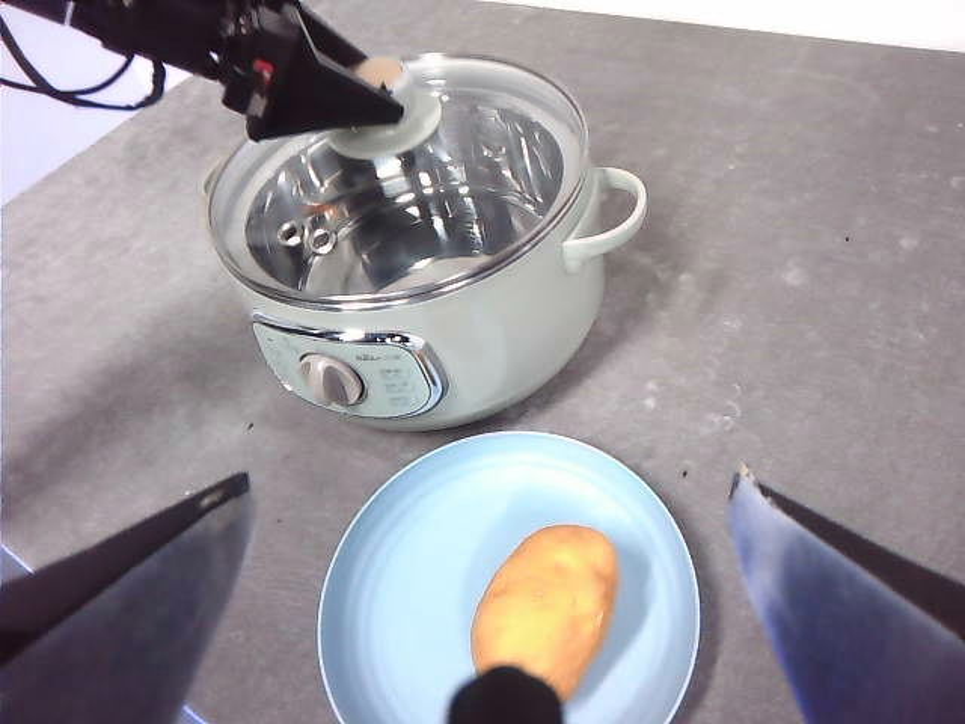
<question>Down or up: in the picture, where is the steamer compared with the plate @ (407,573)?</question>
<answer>up</answer>
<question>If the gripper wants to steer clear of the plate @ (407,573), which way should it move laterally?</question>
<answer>right</answer>
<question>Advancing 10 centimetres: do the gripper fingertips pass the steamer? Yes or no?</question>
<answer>no</answer>
